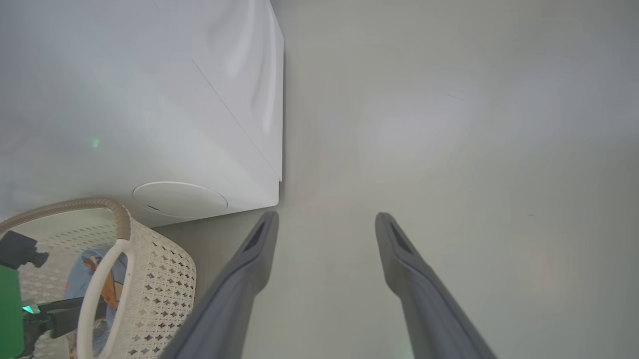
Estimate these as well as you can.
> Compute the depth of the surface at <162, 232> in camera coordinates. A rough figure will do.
39 cm
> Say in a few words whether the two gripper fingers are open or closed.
Open, with a gap between them
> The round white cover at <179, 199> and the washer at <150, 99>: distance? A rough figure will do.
16 cm
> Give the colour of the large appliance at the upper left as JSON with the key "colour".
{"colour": "white"}
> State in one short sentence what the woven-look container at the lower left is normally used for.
It is normally used for holding and carrying things such as laundry.
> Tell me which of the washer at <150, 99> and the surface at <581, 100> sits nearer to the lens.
The washer at <150, 99>
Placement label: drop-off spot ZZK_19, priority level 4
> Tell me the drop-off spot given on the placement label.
ZZK_19
